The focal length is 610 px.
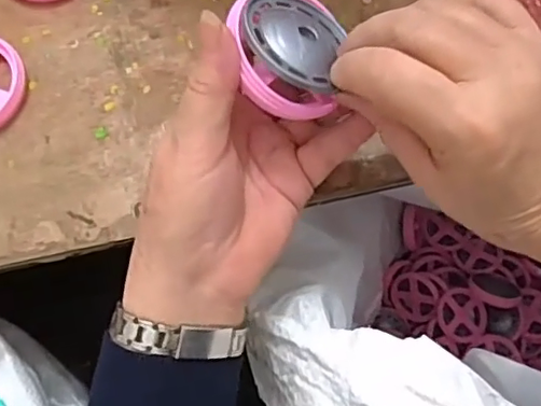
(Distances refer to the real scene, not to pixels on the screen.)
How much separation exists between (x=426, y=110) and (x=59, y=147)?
214 millimetres

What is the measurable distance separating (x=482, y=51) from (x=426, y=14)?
1.07 inches

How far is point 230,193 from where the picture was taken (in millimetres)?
266

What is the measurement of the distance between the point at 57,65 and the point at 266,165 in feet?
0.498

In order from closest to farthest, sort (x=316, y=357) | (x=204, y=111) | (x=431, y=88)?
(x=431, y=88)
(x=204, y=111)
(x=316, y=357)

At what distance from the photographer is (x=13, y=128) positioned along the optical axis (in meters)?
0.345

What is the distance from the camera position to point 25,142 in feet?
1.126

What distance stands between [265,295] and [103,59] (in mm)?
168

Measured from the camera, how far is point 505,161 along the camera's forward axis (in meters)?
0.219

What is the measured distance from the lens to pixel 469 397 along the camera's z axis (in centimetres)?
26.5

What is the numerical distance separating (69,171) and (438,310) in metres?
0.539

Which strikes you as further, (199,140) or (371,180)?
(371,180)

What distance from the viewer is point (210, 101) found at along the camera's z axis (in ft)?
0.820

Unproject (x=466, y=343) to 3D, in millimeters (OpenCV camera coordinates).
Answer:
(236, 168, 742)

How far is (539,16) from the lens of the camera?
0.356 m

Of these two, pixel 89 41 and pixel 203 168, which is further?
pixel 89 41

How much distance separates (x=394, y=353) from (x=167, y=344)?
104 mm

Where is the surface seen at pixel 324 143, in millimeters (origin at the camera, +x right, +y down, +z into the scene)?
(26, -29, 288)

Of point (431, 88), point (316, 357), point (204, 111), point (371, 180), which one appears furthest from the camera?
point (371, 180)

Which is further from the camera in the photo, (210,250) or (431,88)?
(210,250)

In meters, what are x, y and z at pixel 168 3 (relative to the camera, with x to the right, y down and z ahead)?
(-0.063, -0.123, 0.367)

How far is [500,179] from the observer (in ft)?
0.740

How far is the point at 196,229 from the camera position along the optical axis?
0.257m
